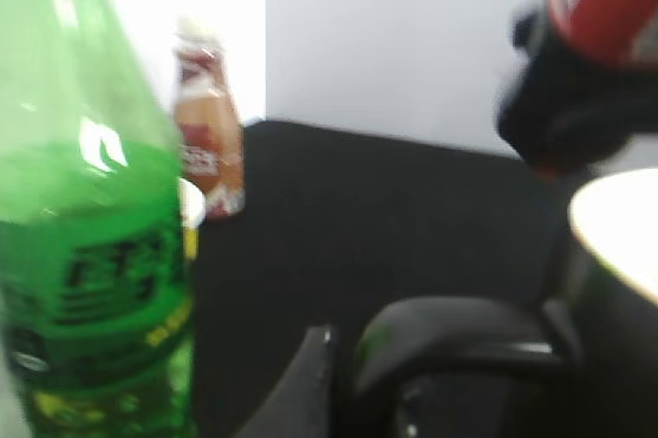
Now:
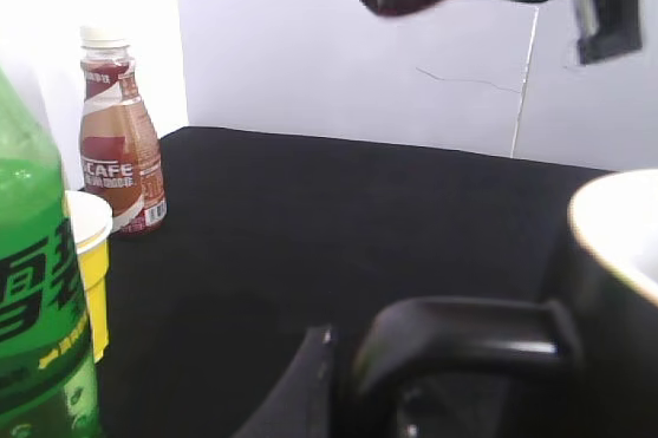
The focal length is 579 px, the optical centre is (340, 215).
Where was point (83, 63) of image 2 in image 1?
[176, 51]
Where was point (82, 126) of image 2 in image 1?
[174, 112]
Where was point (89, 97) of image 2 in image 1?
[181, 85]
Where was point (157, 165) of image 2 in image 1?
[238, 156]
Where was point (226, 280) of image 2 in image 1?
[300, 272]
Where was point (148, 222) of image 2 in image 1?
[227, 210]
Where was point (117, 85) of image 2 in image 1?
[207, 75]
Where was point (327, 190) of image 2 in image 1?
[400, 190]
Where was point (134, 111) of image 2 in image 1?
[221, 102]
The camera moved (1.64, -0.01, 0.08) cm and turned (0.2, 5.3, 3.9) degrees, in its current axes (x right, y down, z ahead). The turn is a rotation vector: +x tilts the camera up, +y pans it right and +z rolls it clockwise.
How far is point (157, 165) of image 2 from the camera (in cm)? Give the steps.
Same point in image 1: (238, 156)
Lens distortion: small
With the camera's turn undone = (238, 156) rotated by (-0.2, -5.3, -3.9) degrees = (178, 166)
Parallax in x = 178 − 157 = 21 px
Pixels from centre = 178 − 340 = -162 px
Depth = (focal length × move right − pixels from centre × move ahead) / parallax = (579 × 1.64 − (-162) × 0.08) / 21 = (949.56 − (-12.96)) / 21 = 962.52 / 21 = 45.8 cm
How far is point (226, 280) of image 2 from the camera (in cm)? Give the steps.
Same point in image 1: (300, 272)
Lens distortion: small
With the camera's turn undone = (300, 272) rotated by (-0.2, -5.3, -3.9) degrees = (250, 279)
Parallax in x = 250 − 226 = 24 px
Pixels from centre = 250 − 340 = -90 px
Depth = (focal length × move right − pixels from centre × move ahead) / parallax = (579 × 1.64 − (-90) × 0.08) / 24 = (949.56 − (-7.2)) / 24 = 956.76 / 24 = 39.9 cm
